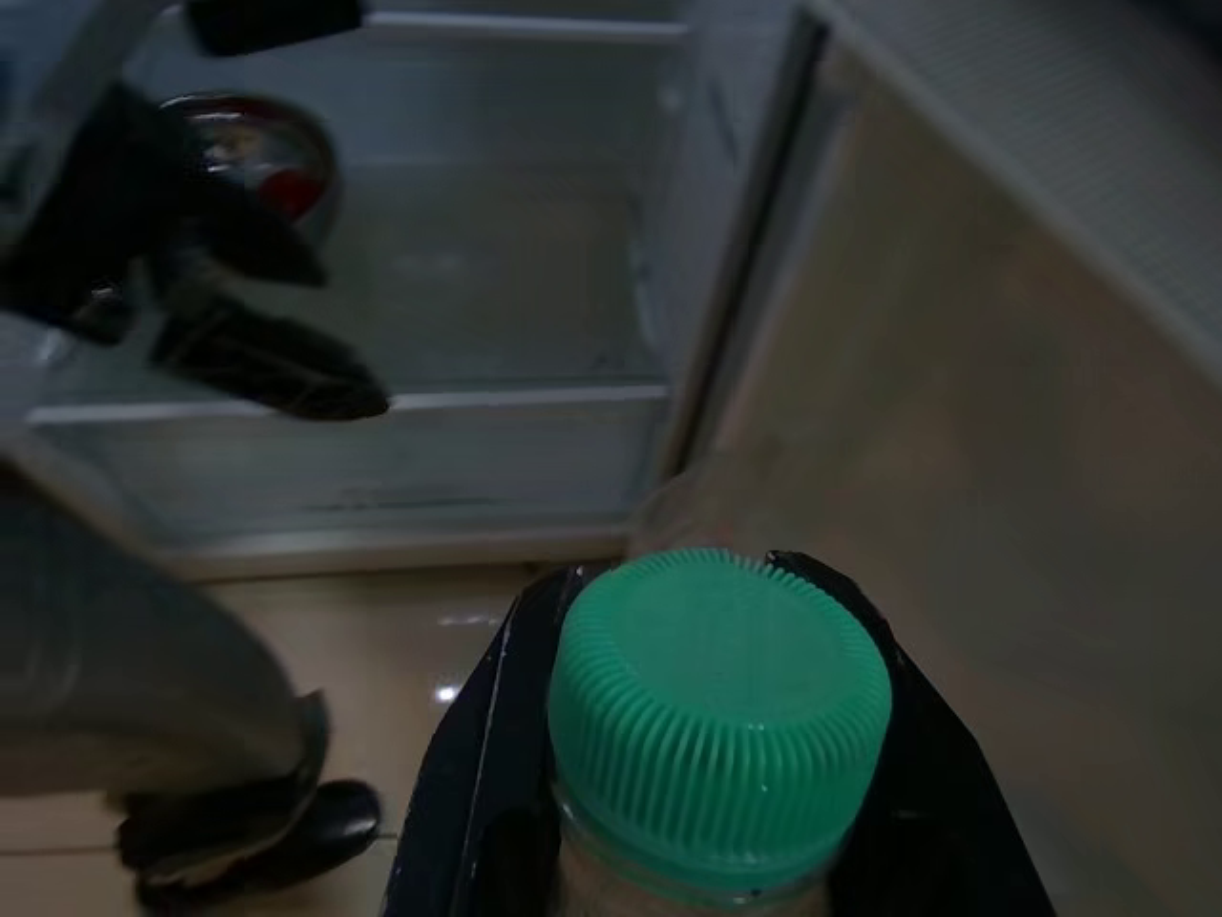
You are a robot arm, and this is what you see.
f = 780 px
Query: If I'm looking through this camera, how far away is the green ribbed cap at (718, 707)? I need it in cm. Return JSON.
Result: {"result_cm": 6.2}
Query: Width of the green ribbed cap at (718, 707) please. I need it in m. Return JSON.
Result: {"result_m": 0.028}
